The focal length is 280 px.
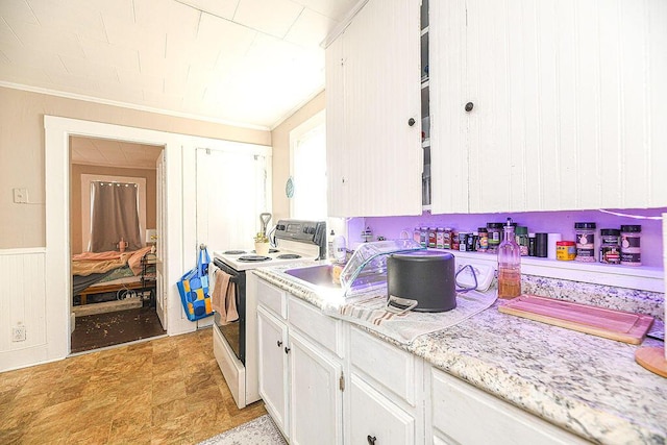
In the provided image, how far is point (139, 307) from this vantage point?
390cm

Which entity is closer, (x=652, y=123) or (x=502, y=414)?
(x=502, y=414)

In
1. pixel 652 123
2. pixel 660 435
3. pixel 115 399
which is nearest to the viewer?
pixel 660 435

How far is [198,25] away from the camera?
168cm

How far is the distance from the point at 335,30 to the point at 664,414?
2011 mm

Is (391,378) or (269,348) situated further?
(269,348)

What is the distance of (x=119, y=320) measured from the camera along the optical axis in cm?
340

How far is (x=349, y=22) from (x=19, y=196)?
303 cm

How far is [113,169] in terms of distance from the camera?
551cm

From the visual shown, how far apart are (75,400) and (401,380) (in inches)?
94.4

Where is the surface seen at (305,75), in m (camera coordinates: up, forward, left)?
(1.20, 2.28, 0.23)

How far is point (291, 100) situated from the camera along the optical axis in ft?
9.00

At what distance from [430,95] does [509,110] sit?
0.33 metres

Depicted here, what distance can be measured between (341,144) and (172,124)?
2.32 metres

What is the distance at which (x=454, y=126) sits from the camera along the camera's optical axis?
1.05 meters

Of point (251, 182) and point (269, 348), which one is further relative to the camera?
point (251, 182)

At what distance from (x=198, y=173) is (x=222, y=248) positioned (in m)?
0.90

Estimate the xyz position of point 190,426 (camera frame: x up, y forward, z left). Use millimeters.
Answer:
(-1210, 1654, 849)

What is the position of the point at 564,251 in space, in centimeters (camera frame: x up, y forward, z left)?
(-10, 98, -81)

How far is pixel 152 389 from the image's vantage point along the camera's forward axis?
203 centimetres

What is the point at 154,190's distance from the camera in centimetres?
584

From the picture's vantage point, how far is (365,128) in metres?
1.48

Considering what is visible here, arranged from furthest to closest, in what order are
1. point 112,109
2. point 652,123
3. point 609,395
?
point 112,109, point 652,123, point 609,395
